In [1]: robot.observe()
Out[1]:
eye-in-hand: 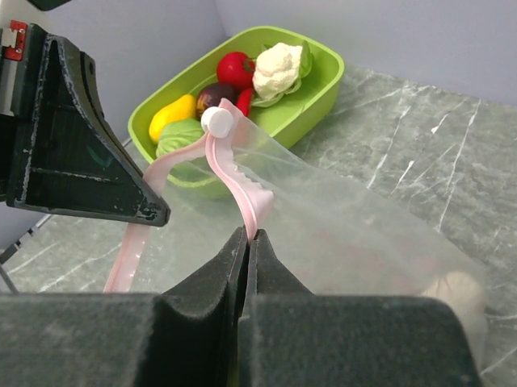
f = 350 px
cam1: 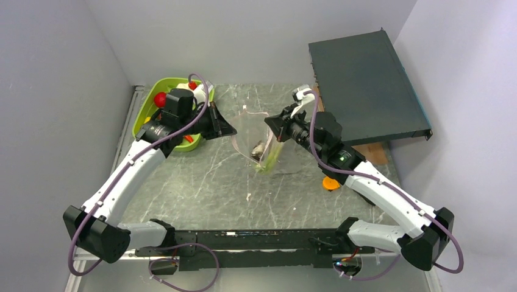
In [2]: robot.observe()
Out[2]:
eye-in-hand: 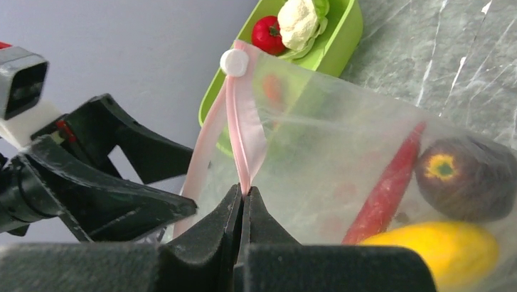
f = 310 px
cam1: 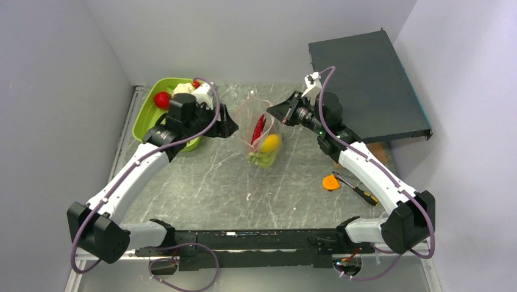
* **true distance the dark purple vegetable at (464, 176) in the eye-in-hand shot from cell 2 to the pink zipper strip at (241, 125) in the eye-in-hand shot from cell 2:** 23.5cm.
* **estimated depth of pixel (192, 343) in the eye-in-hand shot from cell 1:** 4.7cm.
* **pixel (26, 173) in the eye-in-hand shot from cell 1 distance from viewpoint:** 19.7cm.
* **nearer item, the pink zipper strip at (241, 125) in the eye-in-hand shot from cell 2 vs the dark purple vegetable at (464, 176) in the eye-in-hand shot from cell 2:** The pink zipper strip.
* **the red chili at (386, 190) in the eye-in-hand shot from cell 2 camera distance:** 27.8cm.
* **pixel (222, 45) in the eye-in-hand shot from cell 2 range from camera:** 81.0cm.
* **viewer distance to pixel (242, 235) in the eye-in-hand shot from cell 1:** 13.4cm.
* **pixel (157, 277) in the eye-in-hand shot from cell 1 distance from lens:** 53.7cm.
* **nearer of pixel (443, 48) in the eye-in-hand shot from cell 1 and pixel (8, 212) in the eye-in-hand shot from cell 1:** Pixel (443, 48) in the eye-in-hand shot from cell 1.
